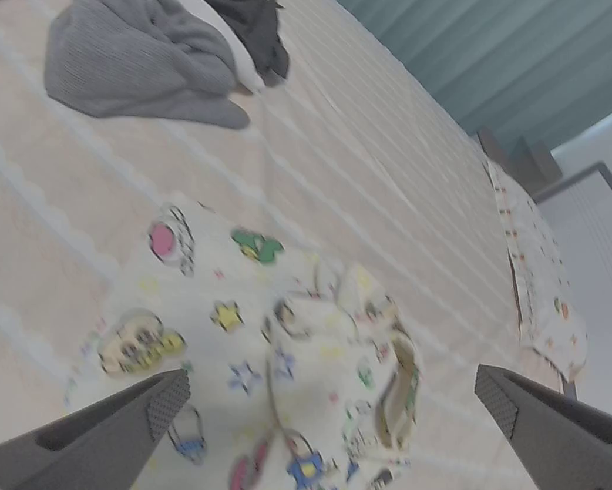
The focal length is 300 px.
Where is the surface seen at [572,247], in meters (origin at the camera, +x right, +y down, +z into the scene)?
(1.067, 0.027, 0.963)

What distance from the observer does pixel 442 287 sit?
1.583 feet

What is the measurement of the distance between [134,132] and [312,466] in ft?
1.095

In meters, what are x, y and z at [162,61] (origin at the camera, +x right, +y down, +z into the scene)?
(-0.141, -0.173, 0.249)

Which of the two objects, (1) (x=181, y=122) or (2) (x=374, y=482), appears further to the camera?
(1) (x=181, y=122)

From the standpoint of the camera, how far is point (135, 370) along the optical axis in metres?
0.167

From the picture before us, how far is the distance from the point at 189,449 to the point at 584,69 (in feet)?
6.149

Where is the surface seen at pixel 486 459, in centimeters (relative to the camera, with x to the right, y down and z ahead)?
(27.3, 34.0, 37.1)

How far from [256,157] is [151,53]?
0.161 metres

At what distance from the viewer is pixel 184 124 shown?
0.313 metres

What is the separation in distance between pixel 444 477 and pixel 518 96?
1620 mm

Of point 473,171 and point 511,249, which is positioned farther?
point 473,171

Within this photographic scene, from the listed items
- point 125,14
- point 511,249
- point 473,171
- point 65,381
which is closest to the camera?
point 65,381

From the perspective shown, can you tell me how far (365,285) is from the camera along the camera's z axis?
0.943ft

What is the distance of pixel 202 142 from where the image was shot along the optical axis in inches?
12.45

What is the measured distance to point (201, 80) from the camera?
0.972 feet

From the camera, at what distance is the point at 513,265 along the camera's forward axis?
0.742 meters

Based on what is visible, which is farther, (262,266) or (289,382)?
(262,266)

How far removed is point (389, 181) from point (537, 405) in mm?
496

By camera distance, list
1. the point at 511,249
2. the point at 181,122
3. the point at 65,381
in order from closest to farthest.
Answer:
the point at 65,381 < the point at 181,122 < the point at 511,249

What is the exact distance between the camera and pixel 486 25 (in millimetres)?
1017

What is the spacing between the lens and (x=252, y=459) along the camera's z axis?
0.601ft

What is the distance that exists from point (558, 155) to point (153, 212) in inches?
74.10
